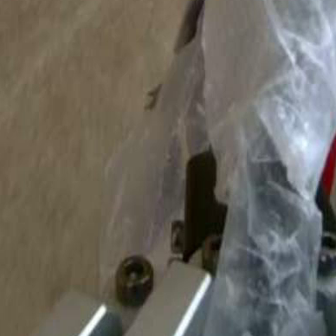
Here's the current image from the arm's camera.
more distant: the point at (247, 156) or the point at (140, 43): the point at (140, 43)
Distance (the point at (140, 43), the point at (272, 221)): 58 cm
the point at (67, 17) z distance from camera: 63 cm
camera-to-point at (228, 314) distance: 10 cm
